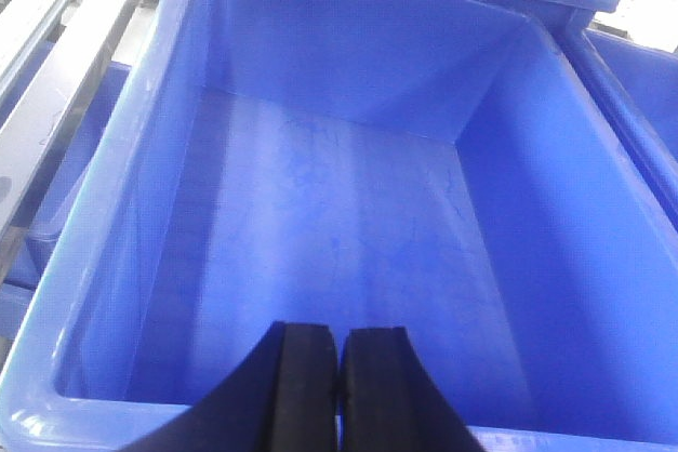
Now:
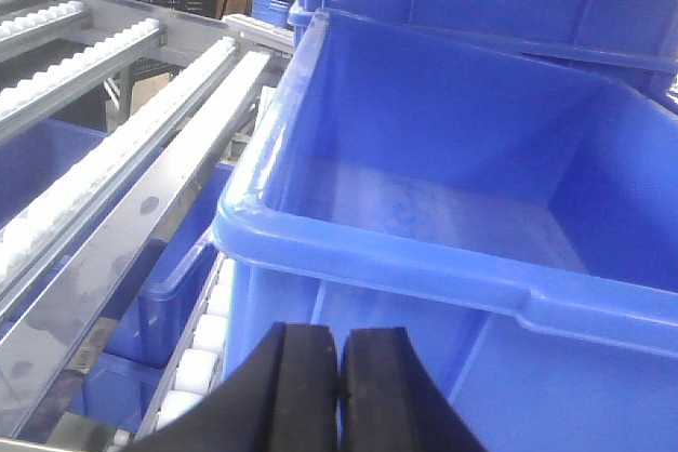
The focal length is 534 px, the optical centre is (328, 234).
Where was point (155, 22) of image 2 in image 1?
out of view
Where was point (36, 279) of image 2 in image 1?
out of view
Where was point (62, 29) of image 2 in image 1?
out of view
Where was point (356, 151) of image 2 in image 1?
[253, 87]
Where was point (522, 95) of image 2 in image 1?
[434, 32]
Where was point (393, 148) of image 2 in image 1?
[294, 84]
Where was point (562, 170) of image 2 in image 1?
[472, 110]
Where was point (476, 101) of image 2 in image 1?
[384, 36]
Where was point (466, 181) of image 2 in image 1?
[374, 119]
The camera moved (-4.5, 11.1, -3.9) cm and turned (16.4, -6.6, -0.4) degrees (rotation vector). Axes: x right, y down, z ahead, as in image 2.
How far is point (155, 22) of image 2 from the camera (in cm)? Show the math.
Match in image 1: out of view, so can't triangulate
Depth ~ 112.2 cm
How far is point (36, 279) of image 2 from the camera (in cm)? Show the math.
Match in image 1: out of view, so can't triangulate
Depth ~ 42.9 cm
